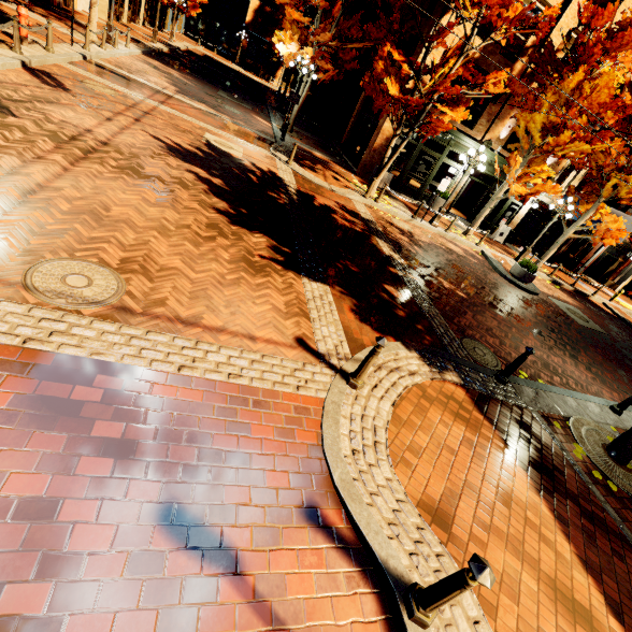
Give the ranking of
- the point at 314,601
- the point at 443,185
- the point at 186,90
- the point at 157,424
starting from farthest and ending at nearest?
the point at 186,90 → the point at 443,185 → the point at 157,424 → the point at 314,601

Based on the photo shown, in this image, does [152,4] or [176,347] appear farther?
[152,4]

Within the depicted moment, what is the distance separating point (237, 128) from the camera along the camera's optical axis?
50.5 ft

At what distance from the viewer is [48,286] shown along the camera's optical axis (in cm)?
404

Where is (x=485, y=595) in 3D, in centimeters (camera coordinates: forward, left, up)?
(314, -159, -263)

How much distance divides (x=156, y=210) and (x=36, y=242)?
93.1 inches

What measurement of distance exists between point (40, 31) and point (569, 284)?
27.6 m

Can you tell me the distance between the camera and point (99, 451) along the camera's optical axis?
287 cm

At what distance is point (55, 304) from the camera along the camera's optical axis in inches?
153

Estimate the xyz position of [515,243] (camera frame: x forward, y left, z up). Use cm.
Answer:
(2282, -1323, 479)

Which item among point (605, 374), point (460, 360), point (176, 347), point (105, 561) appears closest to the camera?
point (105, 561)

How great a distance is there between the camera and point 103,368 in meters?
3.50

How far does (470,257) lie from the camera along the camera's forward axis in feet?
49.3

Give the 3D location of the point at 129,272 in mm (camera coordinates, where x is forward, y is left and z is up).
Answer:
(4848, 2603, 603)

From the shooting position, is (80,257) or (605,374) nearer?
(80,257)

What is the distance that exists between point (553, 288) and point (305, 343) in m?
17.6

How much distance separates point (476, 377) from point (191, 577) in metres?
5.63

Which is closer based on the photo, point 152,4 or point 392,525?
point 392,525

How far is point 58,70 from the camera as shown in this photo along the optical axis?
430 inches

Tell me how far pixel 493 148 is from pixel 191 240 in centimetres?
1868

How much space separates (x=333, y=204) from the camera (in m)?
12.2

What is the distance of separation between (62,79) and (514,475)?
14916 millimetres

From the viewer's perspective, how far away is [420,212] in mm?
17921
